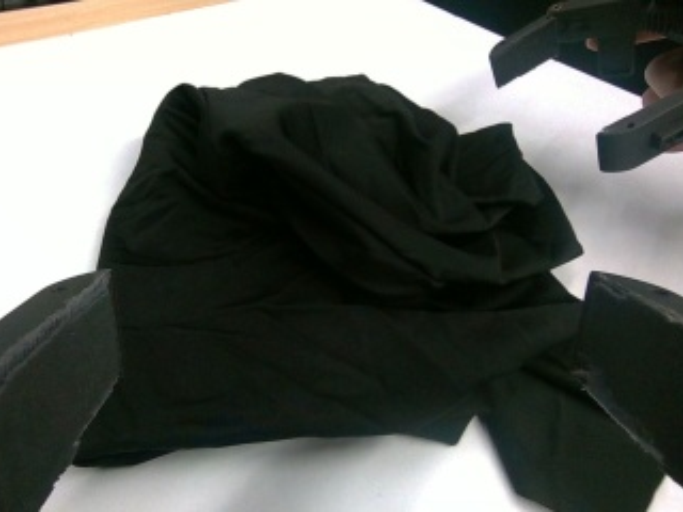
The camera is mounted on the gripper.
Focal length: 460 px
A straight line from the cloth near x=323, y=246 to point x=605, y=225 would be 23.0 centimeters long.
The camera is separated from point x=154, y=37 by 34.3 centimeters.
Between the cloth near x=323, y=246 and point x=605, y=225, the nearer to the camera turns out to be the cloth near x=323, y=246.
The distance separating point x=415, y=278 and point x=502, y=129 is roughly 13.4 centimeters.
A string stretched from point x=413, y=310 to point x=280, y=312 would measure 5.0 centimeters.
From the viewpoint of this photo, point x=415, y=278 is 16.5 centimeters away.
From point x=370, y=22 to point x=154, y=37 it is 22.2 centimeters.
